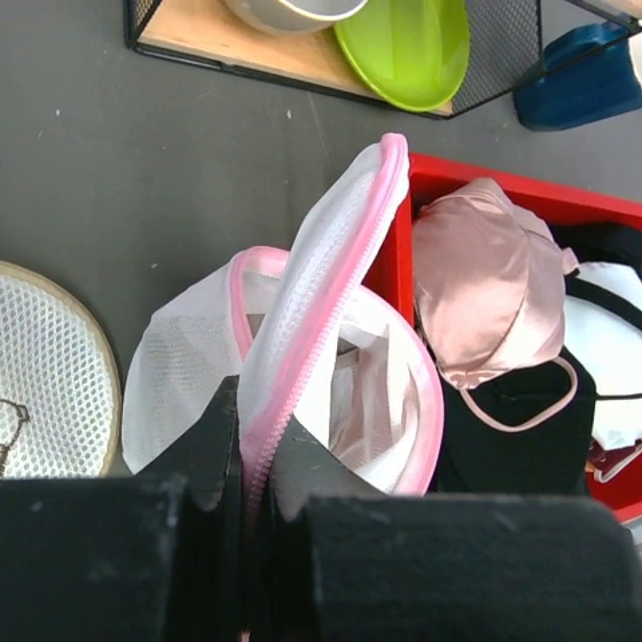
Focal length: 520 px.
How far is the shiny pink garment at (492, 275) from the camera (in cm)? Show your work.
Real size: about 13.2 cm
Opposite edges: (461, 189), (525, 367)
Apparent size = sqrt((525 - 461)^2 + (367 - 189)^2) = 189 px
Depth = focal length * real size / apparent size = 520 * 13.2 / 189 = 36.3 cm
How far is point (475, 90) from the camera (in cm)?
50.1
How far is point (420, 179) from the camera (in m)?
0.358
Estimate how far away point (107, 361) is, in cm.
30.4
